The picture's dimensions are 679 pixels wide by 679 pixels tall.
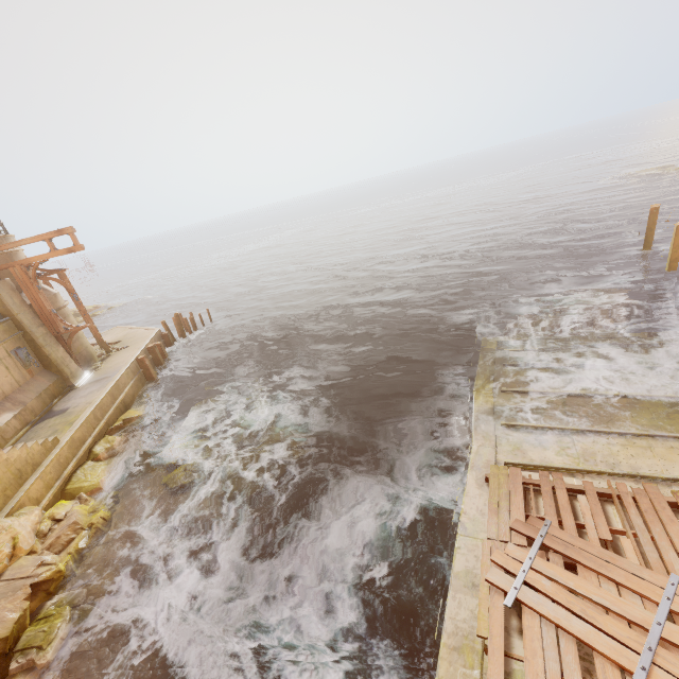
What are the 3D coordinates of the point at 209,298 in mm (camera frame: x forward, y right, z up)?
(38000, -14547, 4572)

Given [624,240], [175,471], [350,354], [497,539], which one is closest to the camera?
[497,539]

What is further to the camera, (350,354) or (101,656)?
(350,354)

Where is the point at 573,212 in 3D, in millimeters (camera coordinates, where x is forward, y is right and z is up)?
(34156, 23536, 12755)

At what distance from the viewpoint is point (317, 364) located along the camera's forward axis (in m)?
17.6

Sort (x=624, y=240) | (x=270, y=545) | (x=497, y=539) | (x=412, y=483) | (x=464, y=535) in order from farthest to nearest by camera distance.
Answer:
(x=624, y=240)
(x=412, y=483)
(x=270, y=545)
(x=464, y=535)
(x=497, y=539)

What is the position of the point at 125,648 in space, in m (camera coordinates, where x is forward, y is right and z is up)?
(6.92, -4.36, -6.31)

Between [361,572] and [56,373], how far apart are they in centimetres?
1598

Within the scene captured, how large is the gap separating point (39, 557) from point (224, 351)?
583 inches

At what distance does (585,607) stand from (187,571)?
8.19m

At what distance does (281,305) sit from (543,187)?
4996 centimetres

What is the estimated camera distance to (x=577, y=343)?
41.3ft

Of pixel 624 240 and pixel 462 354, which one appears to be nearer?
pixel 462 354

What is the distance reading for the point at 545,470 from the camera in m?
7.79

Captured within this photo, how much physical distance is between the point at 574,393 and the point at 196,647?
11.3 metres

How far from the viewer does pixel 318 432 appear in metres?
12.2

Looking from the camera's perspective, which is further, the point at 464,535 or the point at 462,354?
the point at 462,354

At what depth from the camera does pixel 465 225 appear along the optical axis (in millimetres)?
41281

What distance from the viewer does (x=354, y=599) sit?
710 cm

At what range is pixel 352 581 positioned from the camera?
24.2 feet

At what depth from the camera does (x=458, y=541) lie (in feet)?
21.7

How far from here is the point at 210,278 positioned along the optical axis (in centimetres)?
5041

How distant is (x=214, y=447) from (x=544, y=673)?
1094 cm
